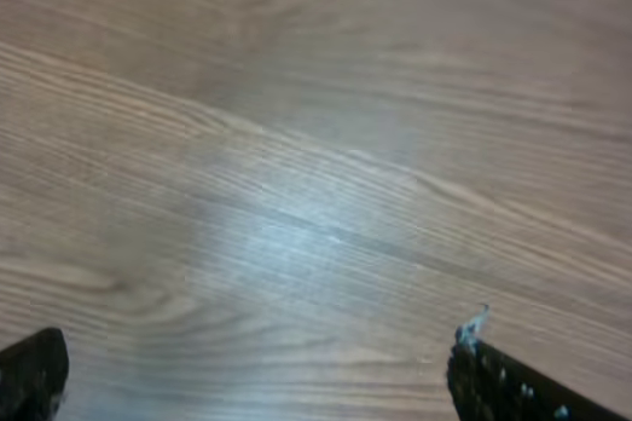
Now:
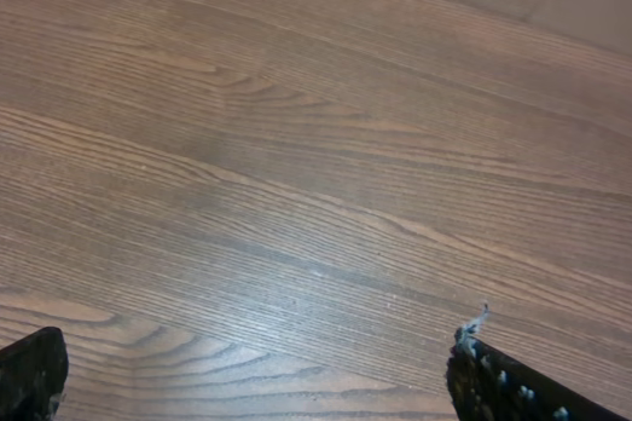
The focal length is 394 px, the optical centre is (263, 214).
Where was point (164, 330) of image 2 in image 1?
[170, 298]
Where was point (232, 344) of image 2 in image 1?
[240, 313]
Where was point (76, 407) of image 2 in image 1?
[84, 370]
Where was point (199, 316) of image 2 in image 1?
[207, 284]
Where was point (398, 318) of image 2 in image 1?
[420, 291]
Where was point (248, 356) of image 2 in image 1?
[256, 325]
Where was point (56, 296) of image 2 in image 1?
[56, 261]
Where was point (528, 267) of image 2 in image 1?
[577, 238]
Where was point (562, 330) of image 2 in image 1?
[601, 308]
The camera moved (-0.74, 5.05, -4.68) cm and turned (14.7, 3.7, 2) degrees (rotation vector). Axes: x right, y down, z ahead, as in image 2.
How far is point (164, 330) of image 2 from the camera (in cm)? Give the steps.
Match in image 1: (170, 298)
Lens distortion: small
Without the rotation = (170, 298) rotated by (-14.7, -3.7, -2) degrees = (137, 419)
Shift in y = 419 - 330 = 89 px
Pixels from centre = 419 - 214 = 205 px
Depth = (focal length * move down - pixels from centre * move ahead) / shift = (394 * 5.05 - 205 * (-4.68)) / 89 = (1989.7 - (-959.4)) / 89 = 2949.1 / 89 = 33.1 cm
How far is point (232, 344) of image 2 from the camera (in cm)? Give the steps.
Match in image 1: (240, 313)
Lens distortion: small
Without the rotation = (240, 313) rotated by (-14.7, -3.7, -2) degrees = (216, 433)
Shift in y = 433 - 344 = 89 px
Pixels from centre = 433 - 214 = 219 px
Depth = (focal length * move down - pixels from centre * move ahead) / shift = (394 * 5.05 - 219 * (-4.68)) / 89 = (1989.7 - (-1024.92)) / 89 = 3014.62 / 89 = 33.9 cm
